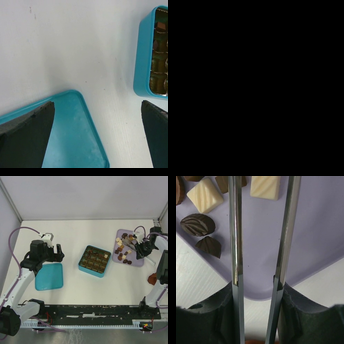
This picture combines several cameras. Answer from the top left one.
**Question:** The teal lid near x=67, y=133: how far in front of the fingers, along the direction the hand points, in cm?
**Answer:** 3.4 cm

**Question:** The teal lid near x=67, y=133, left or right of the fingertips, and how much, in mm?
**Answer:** Left: 60 mm

